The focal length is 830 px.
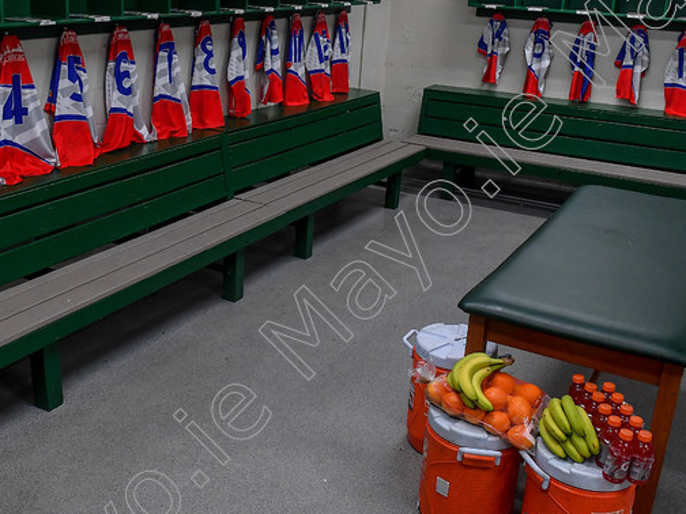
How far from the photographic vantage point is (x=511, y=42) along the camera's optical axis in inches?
267

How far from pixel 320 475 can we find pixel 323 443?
209 mm

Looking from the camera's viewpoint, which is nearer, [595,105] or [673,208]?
[673,208]

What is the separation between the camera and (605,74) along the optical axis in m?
6.54

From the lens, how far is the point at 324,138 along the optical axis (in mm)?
5757

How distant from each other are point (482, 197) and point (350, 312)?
265 cm

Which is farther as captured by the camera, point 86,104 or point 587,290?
point 86,104

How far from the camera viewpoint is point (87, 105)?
399 cm

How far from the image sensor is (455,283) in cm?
500

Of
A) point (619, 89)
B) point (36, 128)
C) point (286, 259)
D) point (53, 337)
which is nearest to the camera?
point (53, 337)

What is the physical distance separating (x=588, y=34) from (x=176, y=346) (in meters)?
4.27

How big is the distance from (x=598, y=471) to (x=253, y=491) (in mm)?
1158

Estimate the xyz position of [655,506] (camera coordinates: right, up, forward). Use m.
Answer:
(1.08, -0.87, 3.03)

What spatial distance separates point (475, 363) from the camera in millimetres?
2679

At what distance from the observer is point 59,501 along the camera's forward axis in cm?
275

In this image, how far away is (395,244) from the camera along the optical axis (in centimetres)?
561

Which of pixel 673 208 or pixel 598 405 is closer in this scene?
pixel 598 405

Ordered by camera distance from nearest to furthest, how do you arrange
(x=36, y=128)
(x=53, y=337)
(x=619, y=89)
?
(x=53, y=337), (x=36, y=128), (x=619, y=89)

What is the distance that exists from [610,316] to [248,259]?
2847 mm

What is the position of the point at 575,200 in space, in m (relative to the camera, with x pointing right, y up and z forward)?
(1.03, 0.25, 3.81)

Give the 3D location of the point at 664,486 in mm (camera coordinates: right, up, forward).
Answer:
(1164, -834, 3168)

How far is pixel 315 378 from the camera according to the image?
374 centimetres

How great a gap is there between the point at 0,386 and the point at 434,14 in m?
4.93
